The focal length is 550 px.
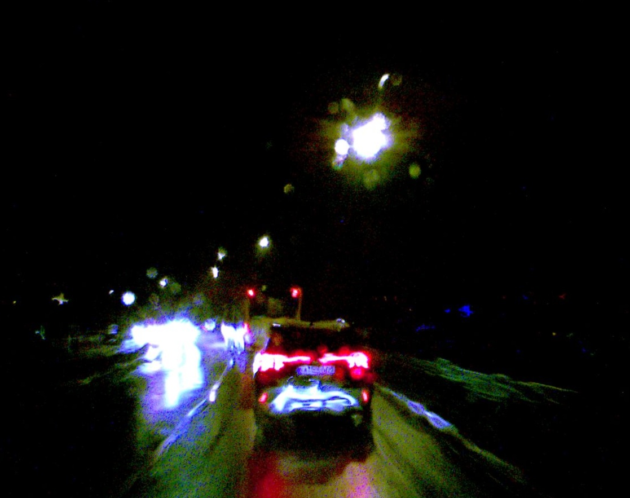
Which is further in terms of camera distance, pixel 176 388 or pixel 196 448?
pixel 176 388

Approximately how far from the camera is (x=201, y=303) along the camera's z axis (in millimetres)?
75428

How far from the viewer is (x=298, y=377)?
6952 mm

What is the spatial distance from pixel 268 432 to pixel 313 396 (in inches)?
29.0

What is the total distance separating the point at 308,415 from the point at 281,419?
368 mm

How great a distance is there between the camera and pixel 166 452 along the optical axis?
20.8 ft

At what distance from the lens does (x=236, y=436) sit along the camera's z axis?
7.00m

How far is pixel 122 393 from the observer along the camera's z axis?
11574 millimetres

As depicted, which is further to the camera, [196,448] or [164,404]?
[164,404]

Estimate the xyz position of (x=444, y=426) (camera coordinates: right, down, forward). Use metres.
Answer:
(1.80, 2.44, 7.44)

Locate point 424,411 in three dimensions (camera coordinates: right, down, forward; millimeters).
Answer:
(1747, 2559, 8557)

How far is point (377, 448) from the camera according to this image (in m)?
6.36

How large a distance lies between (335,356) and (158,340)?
178ft

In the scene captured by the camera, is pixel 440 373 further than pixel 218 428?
Yes

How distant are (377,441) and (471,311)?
5456cm

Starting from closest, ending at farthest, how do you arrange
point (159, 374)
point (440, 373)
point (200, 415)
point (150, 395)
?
point (200, 415), point (440, 373), point (150, 395), point (159, 374)

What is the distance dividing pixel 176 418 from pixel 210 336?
5256 cm

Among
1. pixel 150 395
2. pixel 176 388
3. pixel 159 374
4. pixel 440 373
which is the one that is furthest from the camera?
pixel 159 374

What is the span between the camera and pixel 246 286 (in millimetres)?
22456

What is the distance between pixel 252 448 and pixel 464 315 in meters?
53.6

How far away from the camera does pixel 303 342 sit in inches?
280

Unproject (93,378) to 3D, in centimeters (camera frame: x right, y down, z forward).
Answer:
(-613, 353, 1474)

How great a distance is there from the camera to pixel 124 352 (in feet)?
76.9
